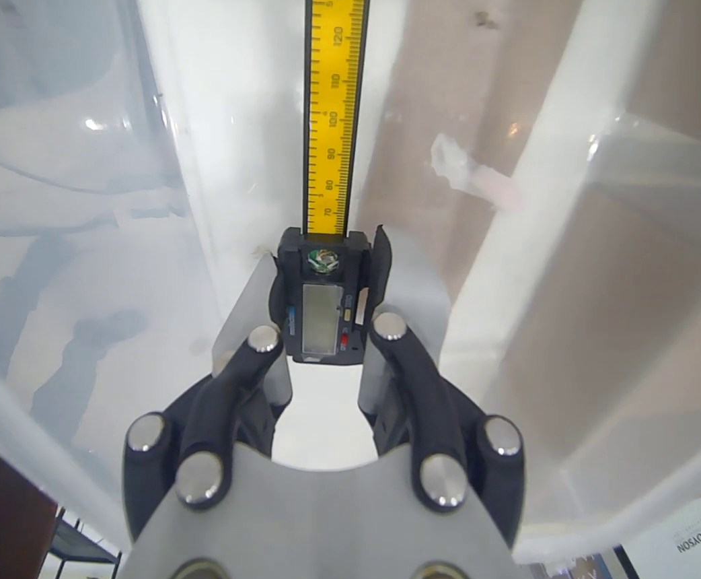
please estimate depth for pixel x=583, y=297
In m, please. 0.145
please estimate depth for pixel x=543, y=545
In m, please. 0.140
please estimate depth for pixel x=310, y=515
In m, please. 0.057
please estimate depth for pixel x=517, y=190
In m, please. 0.138
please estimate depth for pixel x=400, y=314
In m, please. 0.095
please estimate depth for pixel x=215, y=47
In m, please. 0.096
